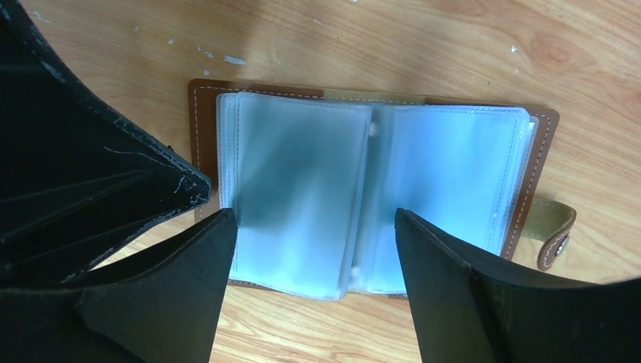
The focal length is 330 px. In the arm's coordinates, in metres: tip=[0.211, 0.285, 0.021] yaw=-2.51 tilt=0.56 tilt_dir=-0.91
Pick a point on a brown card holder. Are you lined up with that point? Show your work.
Brown card holder: at (203, 88)
Spot straight below the gripper: (304, 218)
Offset right in the picture: about -0.042 m
Offset up in the picture: about 0.057 m
Picture right, in the arm's axes = (cos(yaw), sin(yaw)) = (cos(-2.51), sin(-2.51)) = (-0.807, -0.590)
Picture up, in the arm's axes = (-sin(yaw), cos(yaw)) = (0.590, -0.807)
Move = offset right * picture right + offset up * picture up = -0.042 * (-0.807, -0.590) + 0.057 * (0.590, -0.807) = (0.068, -0.021) m
Target = tip + move = (0.211, 0.285) + (0.068, -0.021) = (0.279, 0.264) m
Distance to move = sqrt(0.068^2 + (-0.021)^2) = 0.071 m
Lined up (within 0.02 m)? 0.071 >= 0.02, so no
